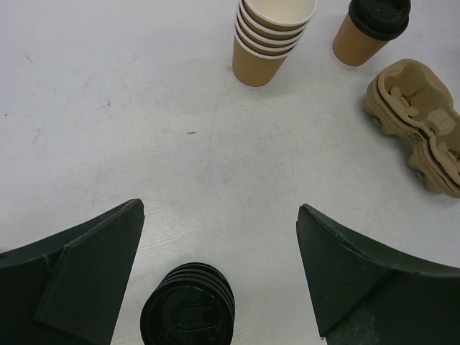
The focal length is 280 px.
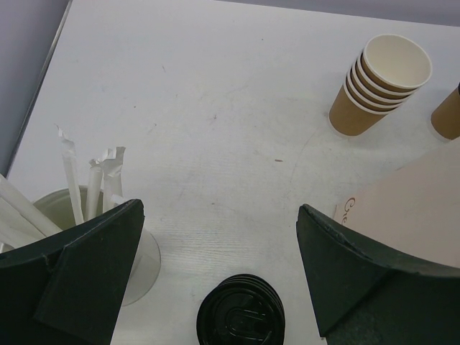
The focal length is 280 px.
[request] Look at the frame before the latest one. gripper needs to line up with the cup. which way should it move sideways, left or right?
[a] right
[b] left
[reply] a
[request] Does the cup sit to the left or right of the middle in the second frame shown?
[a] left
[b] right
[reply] b
